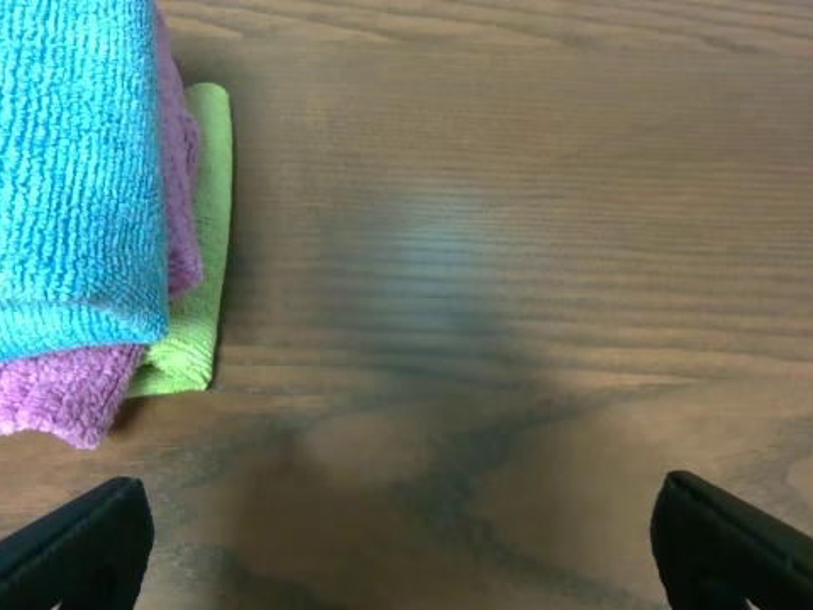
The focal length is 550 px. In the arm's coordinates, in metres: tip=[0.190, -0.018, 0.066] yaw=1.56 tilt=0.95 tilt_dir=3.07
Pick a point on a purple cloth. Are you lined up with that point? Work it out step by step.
Purple cloth: pixel (55, 392)
Where the gripper would land if lowered vertically: (365, 543)
Gap right in the picture ~ -0.082 m
Gap up in the picture ~ 0.031 m
Picture right, in the arm's axes = (cos(yaw), sin(yaw)) = (cos(1.56), sin(1.56)) = (0.011, 1.000)
Picture up, in the arm's axes = (-sin(yaw), cos(yaw)) = (-1.000, 0.011)
Move = gap right * picture right + gap up * picture up = -0.082 * (0.011, 1.000) + 0.031 * (-1.000, 0.011) = (-0.032, -0.082) m
Goal = tip + move = (0.190, -0.018) + (-0.032, -0.082) = (0.158, -0.100) m
Distance to move = sqrt((-0.032)**2 + (-0.082)**2) = 0.088 m
Lined up (within 0.02 m)? 0.088 >= 0.02, so no
